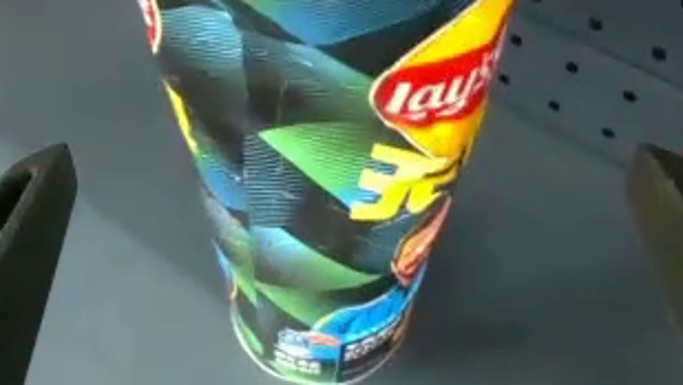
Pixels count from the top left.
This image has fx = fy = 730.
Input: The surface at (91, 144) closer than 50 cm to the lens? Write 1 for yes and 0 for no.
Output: 1
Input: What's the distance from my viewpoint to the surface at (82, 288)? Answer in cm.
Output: 26.8 cm
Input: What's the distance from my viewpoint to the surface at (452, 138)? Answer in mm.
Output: 140 mm
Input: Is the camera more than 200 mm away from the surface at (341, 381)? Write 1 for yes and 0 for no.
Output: 1
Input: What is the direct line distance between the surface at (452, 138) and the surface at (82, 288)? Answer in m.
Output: 0.181 m
